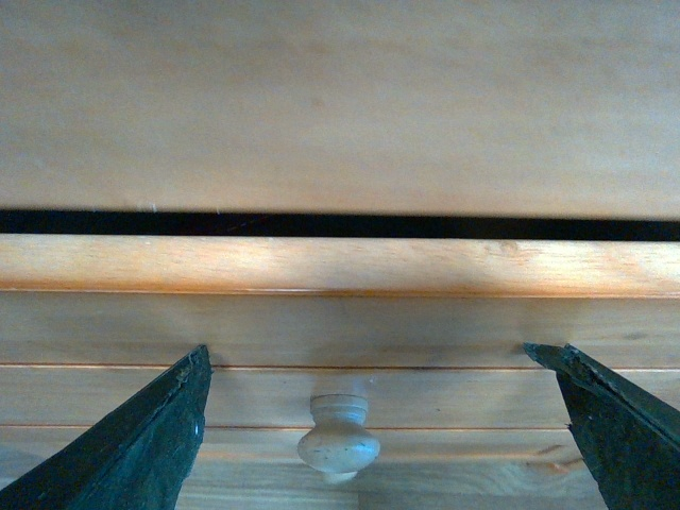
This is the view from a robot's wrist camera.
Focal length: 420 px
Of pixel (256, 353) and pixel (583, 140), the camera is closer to pixel (583, 140).
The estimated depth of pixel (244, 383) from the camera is 11.1 cm.
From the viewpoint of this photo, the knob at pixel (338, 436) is 10.6 cm away.
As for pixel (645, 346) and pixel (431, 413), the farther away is pixel (431, 413).
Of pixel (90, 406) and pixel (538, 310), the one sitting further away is pixel (90, 406).
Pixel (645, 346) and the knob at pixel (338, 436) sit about 7.5 cm from each other.
